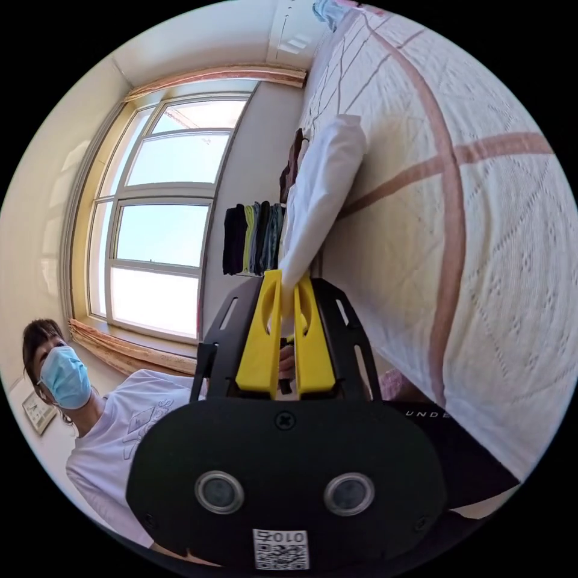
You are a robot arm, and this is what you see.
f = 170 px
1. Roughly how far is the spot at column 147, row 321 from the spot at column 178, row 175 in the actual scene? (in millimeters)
1435
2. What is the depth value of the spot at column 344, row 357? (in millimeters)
67
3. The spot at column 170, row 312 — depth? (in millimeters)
1366
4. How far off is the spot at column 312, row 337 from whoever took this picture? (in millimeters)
76
